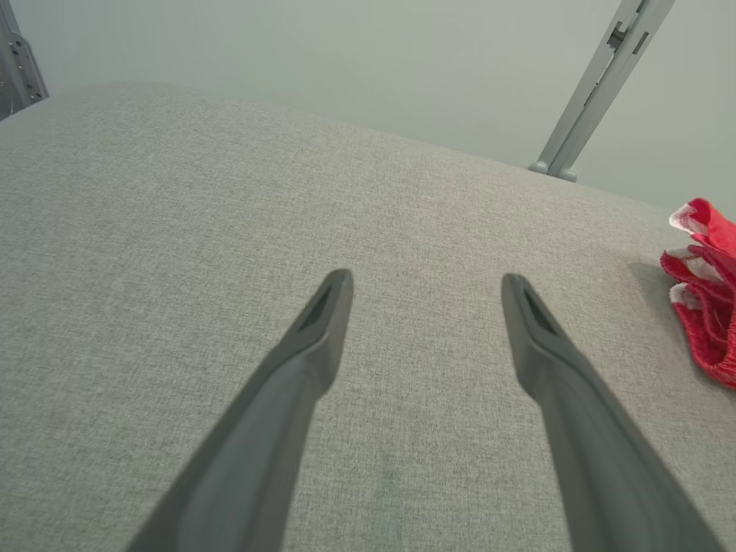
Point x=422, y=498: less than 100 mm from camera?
no
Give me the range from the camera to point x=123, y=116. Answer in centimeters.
33.3 cm
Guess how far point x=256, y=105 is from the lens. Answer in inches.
15.2 in
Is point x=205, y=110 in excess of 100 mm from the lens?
yes
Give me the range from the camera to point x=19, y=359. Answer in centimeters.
18.5 cm
